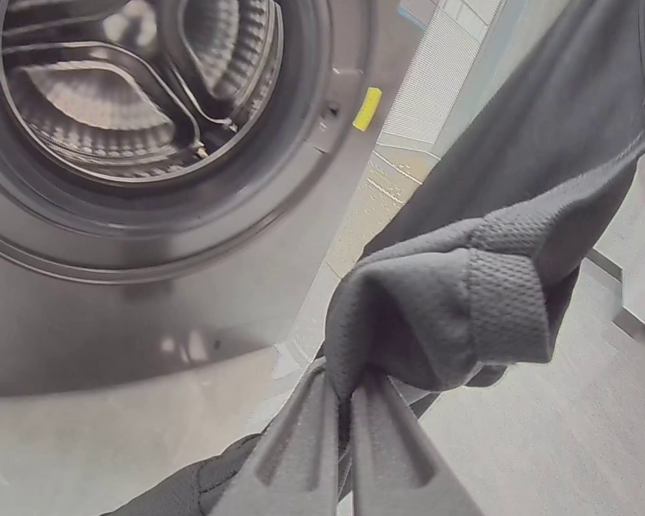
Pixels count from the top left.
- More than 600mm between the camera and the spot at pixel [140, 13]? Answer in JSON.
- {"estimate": false}
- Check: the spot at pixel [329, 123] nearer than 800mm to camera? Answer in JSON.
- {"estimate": true}
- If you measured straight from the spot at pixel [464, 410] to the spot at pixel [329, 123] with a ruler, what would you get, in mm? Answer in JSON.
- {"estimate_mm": 655}
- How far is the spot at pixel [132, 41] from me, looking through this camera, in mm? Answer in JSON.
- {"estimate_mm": 401}
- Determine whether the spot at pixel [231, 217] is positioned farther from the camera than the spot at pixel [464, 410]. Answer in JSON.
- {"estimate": false}
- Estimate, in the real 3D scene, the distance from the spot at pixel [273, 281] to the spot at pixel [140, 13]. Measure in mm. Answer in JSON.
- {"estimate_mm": 449}
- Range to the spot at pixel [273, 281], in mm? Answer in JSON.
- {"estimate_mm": 502}
